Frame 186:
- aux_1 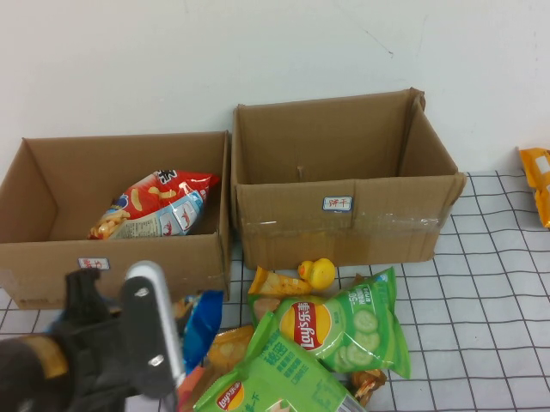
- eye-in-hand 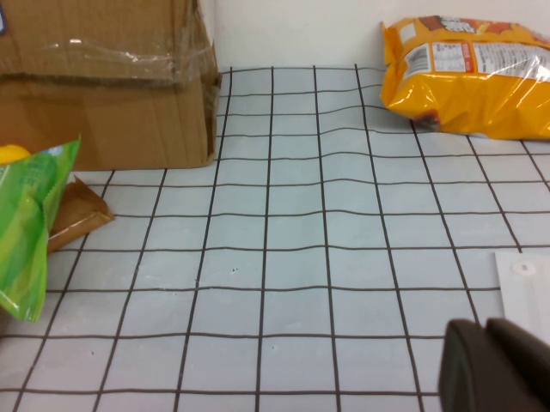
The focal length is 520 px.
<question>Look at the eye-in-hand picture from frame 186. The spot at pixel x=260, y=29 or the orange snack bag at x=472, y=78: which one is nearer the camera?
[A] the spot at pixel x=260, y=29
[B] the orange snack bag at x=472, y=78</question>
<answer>B</answer>
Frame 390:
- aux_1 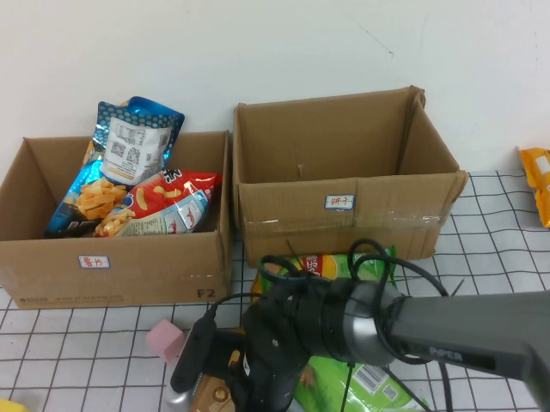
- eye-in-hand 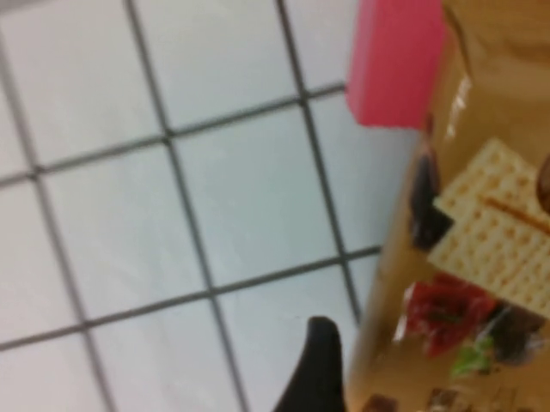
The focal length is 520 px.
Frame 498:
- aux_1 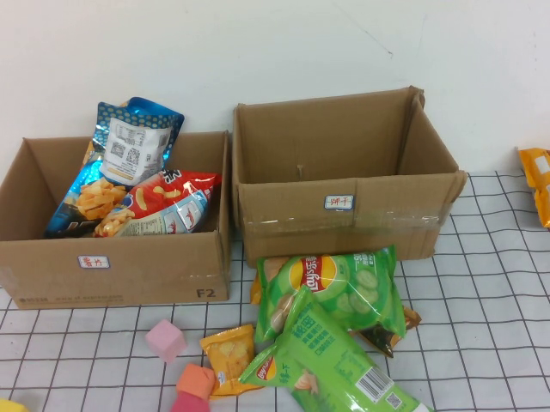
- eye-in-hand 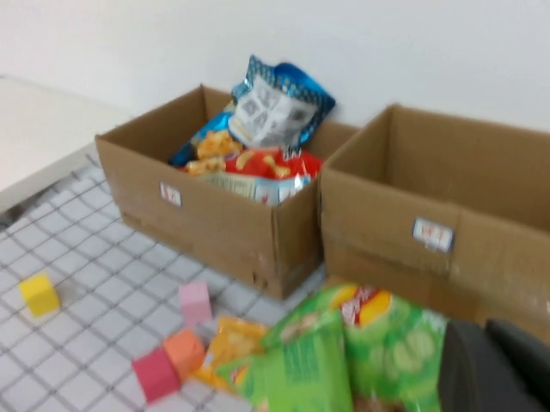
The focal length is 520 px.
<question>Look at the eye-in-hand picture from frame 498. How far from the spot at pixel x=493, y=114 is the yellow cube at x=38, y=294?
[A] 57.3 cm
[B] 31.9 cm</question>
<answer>A</answer>
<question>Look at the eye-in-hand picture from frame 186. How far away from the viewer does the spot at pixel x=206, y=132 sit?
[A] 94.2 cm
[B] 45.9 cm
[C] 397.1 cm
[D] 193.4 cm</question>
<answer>B</answer>
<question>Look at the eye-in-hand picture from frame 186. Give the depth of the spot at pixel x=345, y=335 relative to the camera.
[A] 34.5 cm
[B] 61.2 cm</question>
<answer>A</answer>
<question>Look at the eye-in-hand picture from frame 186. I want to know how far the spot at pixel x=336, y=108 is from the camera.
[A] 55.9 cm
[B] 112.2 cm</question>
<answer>A</answer>
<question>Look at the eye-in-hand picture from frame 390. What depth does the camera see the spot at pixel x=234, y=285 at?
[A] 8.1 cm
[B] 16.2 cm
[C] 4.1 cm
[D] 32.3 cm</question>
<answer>B</answer>
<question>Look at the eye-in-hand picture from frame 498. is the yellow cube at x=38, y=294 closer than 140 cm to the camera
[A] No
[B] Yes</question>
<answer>B</answer>
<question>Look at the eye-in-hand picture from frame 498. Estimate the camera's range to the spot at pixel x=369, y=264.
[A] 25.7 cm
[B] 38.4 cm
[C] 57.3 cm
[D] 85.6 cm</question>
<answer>C</answer>
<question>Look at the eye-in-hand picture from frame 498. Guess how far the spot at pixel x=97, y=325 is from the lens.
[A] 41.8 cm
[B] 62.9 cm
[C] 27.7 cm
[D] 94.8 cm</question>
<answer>B</answer>
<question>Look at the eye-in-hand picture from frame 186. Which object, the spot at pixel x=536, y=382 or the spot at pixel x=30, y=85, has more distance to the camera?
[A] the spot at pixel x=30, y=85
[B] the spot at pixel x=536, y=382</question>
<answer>A</answer>
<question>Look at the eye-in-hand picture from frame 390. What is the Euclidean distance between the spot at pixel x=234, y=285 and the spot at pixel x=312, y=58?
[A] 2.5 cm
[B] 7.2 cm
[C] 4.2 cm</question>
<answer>B</answer>
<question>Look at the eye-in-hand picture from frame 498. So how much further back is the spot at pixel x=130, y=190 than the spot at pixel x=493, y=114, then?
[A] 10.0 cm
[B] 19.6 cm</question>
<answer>A</answer>
